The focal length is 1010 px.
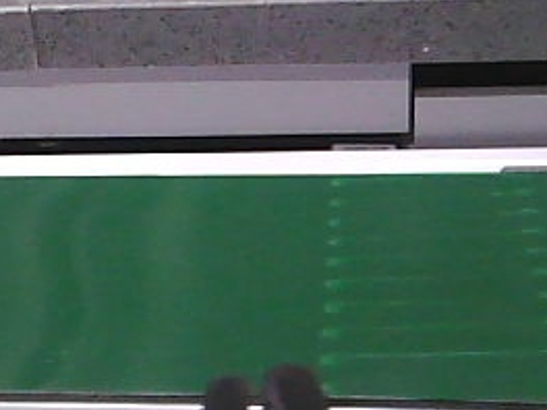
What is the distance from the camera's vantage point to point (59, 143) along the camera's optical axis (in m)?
0.657

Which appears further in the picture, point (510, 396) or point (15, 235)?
point (15, 235)

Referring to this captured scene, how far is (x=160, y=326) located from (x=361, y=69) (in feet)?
0.984

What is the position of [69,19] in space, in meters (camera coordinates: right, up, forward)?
(-0.121, 0.110, 0.599)

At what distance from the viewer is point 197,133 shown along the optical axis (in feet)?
2.102

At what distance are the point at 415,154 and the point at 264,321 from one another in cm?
29.4

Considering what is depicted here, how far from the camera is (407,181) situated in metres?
0.428

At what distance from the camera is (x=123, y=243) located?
1.310ft

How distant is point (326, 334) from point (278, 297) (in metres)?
0.029

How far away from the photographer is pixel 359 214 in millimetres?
407

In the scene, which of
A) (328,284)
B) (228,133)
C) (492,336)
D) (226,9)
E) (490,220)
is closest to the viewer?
(492,336)

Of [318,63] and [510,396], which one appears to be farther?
[318,63]

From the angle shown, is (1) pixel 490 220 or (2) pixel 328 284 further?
(1) pixel 490 220

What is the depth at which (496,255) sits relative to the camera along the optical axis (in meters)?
0.373

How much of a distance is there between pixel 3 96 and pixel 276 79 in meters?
0.176

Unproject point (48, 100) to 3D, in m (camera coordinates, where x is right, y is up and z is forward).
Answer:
(-0.142, 0.066, 0.640)

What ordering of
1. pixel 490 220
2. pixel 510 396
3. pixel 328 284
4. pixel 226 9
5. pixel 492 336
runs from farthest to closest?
pixel 226 9 → pixel 490 220 → pixel 328 284 → pixel 492 336 → pixel 510 396

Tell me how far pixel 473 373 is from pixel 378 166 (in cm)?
30.1

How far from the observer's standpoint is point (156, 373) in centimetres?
32.4

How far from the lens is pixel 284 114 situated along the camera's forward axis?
2.057ft

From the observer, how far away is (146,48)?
1.974ft

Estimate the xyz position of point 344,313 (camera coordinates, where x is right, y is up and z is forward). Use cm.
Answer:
(2.4, -3.7, 34.6)
